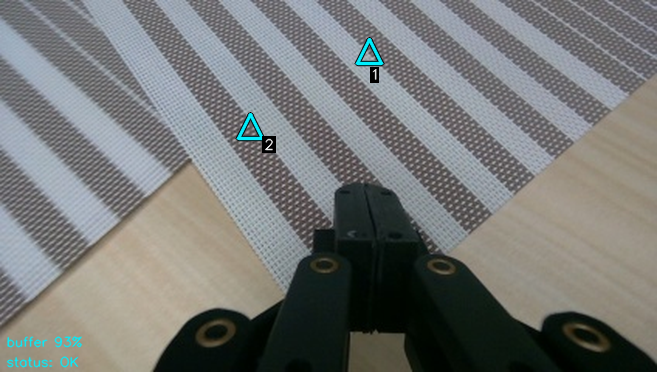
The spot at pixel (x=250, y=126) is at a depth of 134 millimeters.
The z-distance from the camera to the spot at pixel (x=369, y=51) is 147 millimeters.
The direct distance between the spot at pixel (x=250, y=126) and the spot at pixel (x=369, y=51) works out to 62 millimeters.
